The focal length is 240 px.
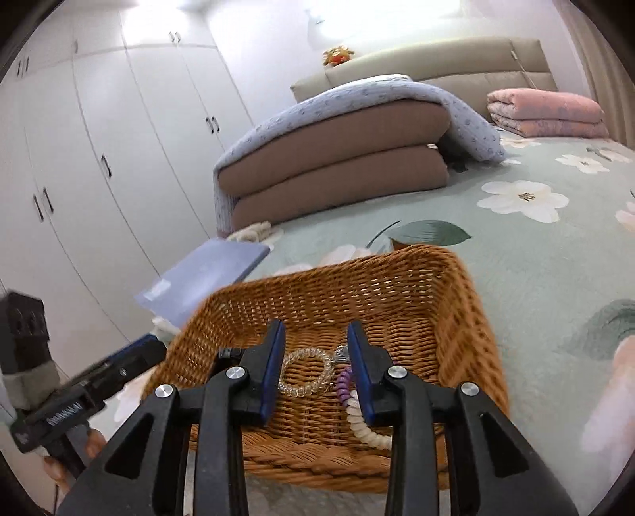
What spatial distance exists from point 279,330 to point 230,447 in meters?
0.066

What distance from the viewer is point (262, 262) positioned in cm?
48.3

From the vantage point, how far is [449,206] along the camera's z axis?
38.9cm

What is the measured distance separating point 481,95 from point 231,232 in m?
1.565

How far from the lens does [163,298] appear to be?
391 mm

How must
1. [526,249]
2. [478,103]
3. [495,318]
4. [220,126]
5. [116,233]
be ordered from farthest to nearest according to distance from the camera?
[220,126]
[478,103]
[116,233]
[526,249]
[495,318]

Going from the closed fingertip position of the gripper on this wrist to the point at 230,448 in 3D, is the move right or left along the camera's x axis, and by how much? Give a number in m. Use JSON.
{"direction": "left", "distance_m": 0.024}

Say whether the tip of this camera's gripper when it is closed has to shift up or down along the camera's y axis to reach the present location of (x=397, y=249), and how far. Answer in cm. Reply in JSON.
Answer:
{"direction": "up", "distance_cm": 5.9}

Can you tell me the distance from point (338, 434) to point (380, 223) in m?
0.364

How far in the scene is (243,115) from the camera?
1.703 metres

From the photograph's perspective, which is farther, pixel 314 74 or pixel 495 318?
pixel 314 74

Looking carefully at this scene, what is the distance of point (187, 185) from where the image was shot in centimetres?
124.4

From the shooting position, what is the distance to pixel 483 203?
0.352 m

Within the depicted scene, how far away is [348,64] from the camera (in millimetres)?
1181

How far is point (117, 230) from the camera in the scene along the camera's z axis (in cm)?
85.5

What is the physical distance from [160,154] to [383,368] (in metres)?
1.493

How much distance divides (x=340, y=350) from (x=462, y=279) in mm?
120

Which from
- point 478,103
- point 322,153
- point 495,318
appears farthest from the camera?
point 478,103

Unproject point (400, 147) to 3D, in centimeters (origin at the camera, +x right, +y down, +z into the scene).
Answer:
(19.2, -26.7, 49.1)

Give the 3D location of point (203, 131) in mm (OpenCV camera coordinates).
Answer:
(-763, -895, 1346)

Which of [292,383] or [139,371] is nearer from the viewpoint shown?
[139,371]

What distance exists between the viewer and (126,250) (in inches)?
35.31

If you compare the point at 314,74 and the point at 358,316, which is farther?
the point at 314,74

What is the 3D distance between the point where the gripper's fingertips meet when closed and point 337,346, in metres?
0.098

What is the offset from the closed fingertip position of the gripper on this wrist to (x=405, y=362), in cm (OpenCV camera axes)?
(6.9, 4.1, 4.4)

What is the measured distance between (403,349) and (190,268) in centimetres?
44.7

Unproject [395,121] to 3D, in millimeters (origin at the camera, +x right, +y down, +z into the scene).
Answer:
(174, -314, 452)
